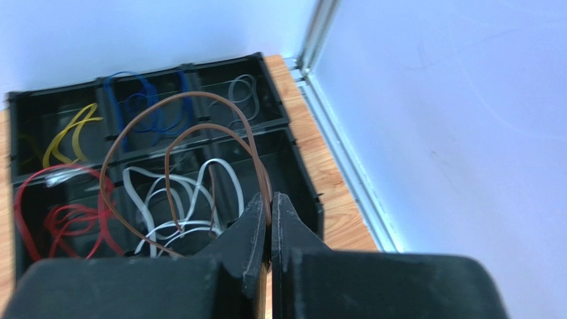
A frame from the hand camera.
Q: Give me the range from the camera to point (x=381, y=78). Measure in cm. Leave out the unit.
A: 49.4
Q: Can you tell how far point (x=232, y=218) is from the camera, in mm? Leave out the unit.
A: 400
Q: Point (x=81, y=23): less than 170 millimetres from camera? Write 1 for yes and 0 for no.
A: 0
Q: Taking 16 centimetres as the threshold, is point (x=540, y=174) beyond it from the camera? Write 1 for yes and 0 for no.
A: 1
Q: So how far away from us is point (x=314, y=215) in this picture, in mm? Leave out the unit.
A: 441
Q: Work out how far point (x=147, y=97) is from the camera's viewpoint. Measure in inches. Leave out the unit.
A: 20.6
